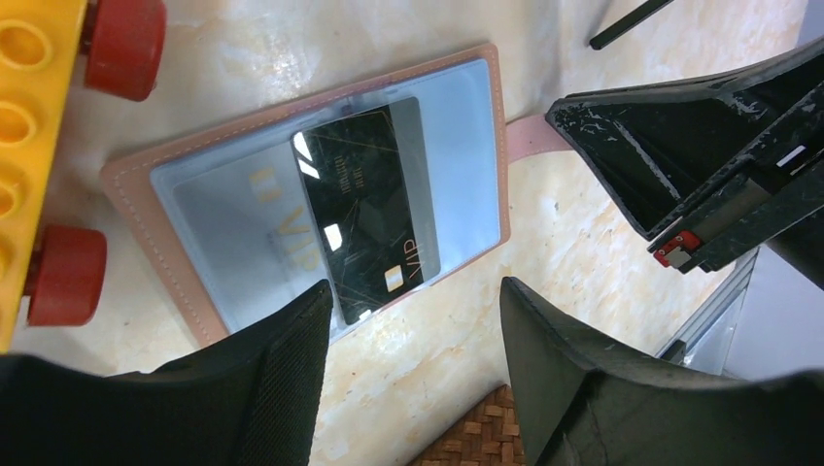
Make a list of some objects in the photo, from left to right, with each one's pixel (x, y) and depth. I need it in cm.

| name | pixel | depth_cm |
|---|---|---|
| yellow toy block vehicle | [41, 41] | 8.5 |
| black VIP card | [351, 167] | 15.7 |
| pink card holder | [382, 188] | 16.8 |
| brown woven basket | [489, 434] | 27.2 |

